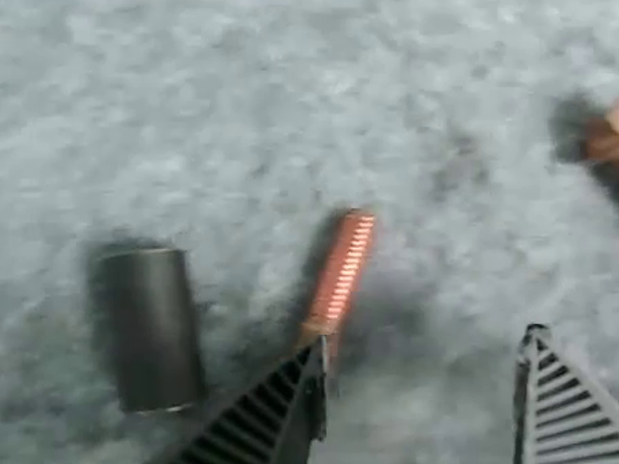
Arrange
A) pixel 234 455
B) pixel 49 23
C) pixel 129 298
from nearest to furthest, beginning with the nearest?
pixel 234 455
pixel 129 298
pixel 49 23

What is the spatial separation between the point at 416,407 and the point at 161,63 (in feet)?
0.33

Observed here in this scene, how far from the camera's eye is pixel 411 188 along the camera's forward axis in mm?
149

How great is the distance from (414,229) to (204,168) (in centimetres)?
5.2

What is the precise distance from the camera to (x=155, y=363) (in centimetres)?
13.0

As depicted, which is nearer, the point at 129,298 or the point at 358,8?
the point at 129,298

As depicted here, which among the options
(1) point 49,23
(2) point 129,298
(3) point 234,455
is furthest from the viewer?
(1) point 49,23

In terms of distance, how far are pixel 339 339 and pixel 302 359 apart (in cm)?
2.0

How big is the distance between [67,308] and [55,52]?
0.197 ft

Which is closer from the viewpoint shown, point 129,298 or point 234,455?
point 234,455

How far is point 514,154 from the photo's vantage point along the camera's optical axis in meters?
0.15

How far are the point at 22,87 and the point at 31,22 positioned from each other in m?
0.02

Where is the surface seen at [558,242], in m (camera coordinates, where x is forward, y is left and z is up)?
(0.147, -0.061, -0.003)

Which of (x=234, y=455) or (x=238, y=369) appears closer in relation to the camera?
(x=234, y=455)

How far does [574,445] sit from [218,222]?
0.305 ft

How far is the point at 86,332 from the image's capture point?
0.14 m

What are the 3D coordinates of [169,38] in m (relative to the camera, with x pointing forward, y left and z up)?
(0.153, 0.033, 0.046)

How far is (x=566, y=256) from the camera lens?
5.77 inches

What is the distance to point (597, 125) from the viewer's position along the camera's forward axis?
0.14 meters

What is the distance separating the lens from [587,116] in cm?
15.1

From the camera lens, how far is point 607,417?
0.289 ft

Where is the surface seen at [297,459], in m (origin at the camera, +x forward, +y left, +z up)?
(0.109, 0.002, -0.041)

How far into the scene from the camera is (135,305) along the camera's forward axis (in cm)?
13.2
